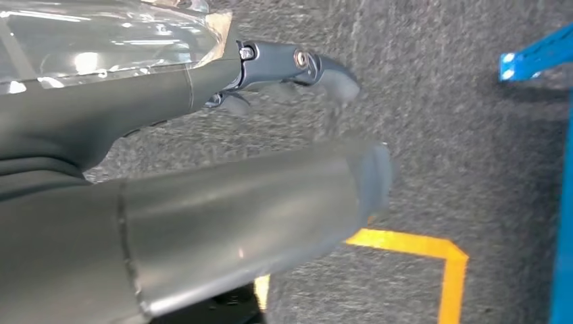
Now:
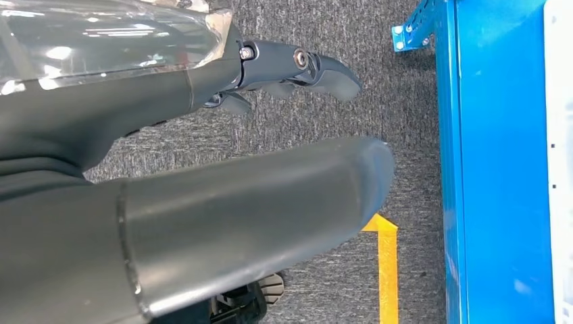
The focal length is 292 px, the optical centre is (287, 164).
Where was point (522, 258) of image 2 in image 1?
out of view
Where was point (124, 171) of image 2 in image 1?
[131, 160]
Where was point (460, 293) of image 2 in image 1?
out of view
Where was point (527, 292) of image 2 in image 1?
out of view
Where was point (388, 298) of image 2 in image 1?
out of view
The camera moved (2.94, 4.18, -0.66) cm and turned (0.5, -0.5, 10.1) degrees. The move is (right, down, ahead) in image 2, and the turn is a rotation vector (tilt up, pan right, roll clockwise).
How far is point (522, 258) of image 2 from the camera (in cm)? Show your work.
In image 1: out of view, so can't triangulate
Estimated depth ≈ 39.6 cm
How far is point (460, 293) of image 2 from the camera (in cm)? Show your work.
In image 1: out of view, so can't triangulate
Estimated depth ≈ 40.3 cm
